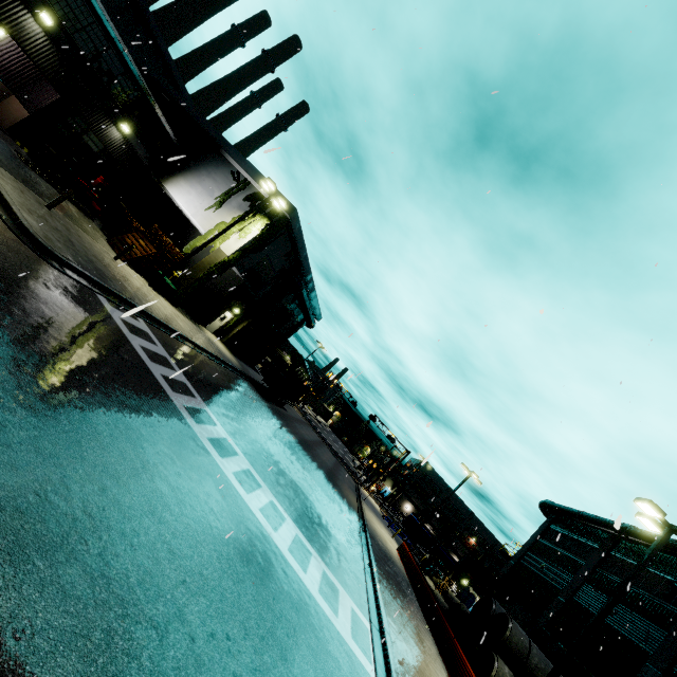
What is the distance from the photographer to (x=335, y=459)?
5025 cm

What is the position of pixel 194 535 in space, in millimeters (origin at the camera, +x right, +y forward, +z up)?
(-2793, 6547, -3816)

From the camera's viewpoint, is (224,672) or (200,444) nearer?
(224,672)

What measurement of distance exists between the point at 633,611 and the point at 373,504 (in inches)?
1172

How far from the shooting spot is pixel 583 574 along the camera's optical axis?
25.3 m

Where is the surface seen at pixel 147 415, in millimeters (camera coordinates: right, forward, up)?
(-4839, 8578, -1943)

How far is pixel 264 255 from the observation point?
26.9m

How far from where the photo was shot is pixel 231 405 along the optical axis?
17344 millimetres

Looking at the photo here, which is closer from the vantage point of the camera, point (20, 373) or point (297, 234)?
point (20, 373)

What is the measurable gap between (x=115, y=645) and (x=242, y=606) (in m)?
2.96

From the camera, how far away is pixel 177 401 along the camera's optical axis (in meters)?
11.1

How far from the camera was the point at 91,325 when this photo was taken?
31.8 ft

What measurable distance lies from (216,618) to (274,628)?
5.78 ft

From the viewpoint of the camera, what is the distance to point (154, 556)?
17.3 ft

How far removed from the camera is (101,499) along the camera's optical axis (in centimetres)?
518

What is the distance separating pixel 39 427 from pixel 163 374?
22.5 ft

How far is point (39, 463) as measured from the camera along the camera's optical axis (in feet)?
15.4

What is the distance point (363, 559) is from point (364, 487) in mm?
38438

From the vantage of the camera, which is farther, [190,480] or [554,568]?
[554,568]

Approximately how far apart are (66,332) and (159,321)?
8.45 metres

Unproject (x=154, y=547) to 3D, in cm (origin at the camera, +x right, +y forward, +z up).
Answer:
(-294, 543, -335)

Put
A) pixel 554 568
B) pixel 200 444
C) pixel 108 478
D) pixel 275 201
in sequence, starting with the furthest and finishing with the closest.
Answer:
pixel 554 568 → pixel 275 201 → pixel 200 444 → pixel 108 478

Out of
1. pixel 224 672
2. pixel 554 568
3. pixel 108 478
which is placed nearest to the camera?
pixel 224 672
